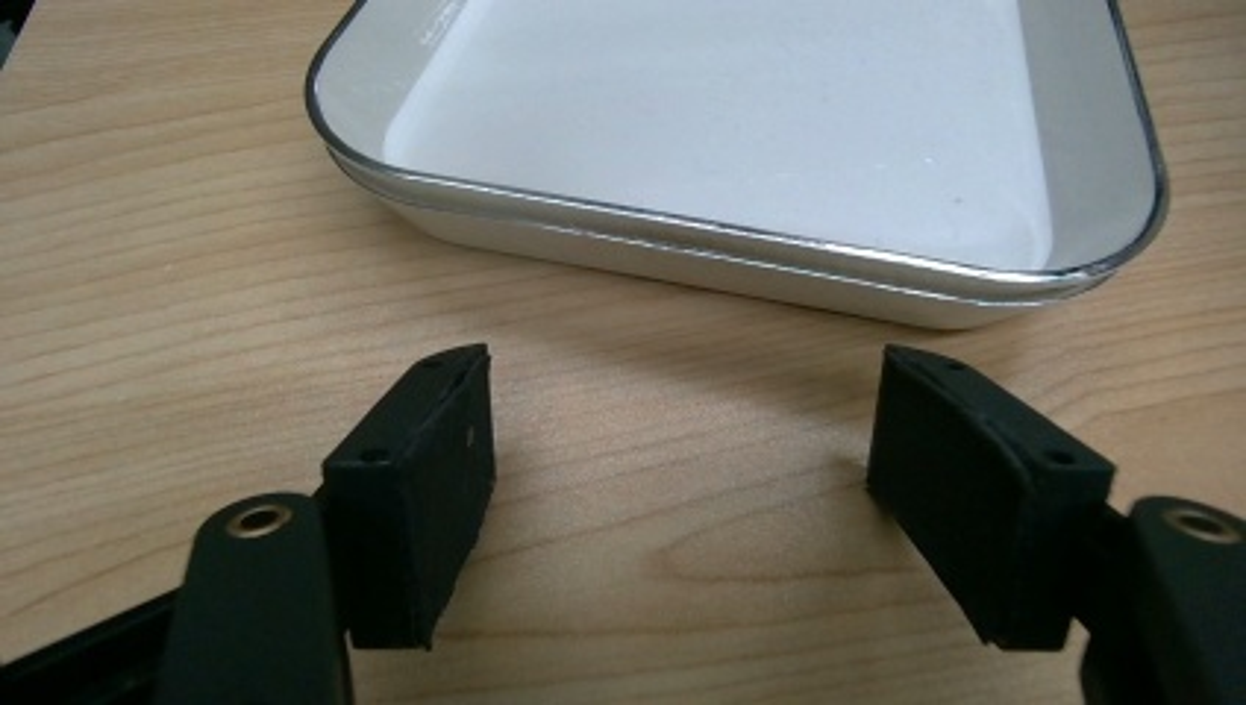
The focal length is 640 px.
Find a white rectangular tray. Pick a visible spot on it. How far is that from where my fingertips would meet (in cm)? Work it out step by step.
Where the fingertips would meet: pixel (677, 395), depth: about 11.4 cm
White rectangular tray: pixel (736, 133), depth: about 14.8 cm
Ahead = object depth - fingertip depth = 14.8 - 11.4 = 3.4 cm
Right of the fingertips: about 1.7 cm
Down from the fingertips: about -5.9 cm
Distance = sqrt(ahead^2 + right^2 + down^2) = sqrt(3.4^2 + 1.7^2 + (-5.9)^2) = 7.0 cm
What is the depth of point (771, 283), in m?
0.11
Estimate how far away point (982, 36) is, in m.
0.16
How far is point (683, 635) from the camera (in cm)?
10.1
